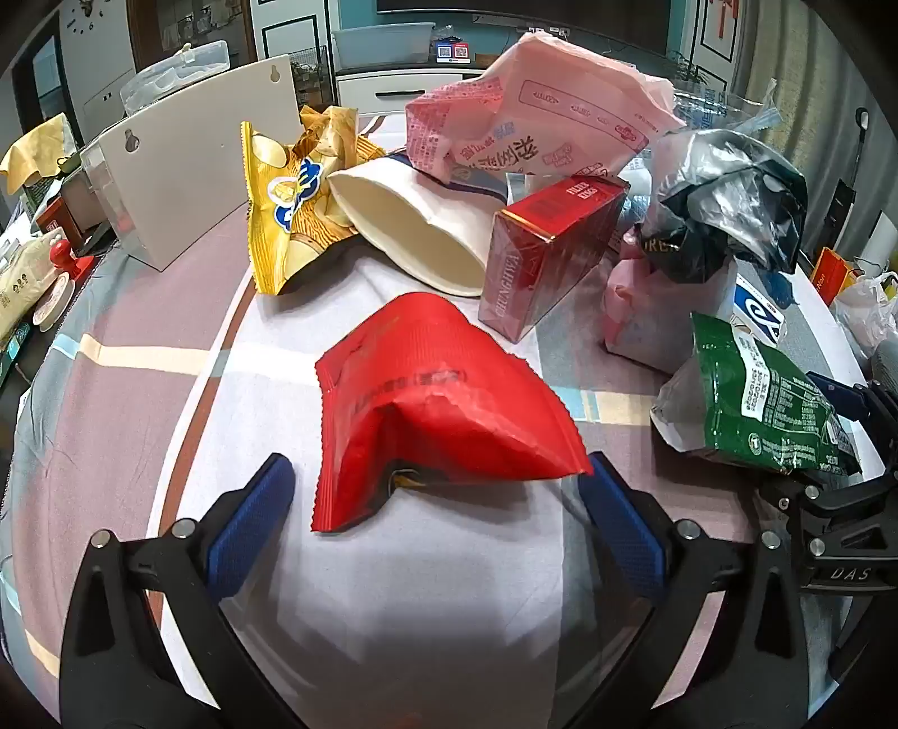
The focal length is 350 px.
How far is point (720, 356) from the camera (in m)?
0.095
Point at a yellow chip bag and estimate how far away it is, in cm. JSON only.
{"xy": [297, 218], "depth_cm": 15.1}
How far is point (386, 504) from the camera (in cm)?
11.5
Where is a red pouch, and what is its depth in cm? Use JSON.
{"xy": [419, 391], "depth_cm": 8.3}
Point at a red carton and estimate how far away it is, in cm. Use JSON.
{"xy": [550, 239], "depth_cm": 10.9}
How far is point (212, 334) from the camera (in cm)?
16.8
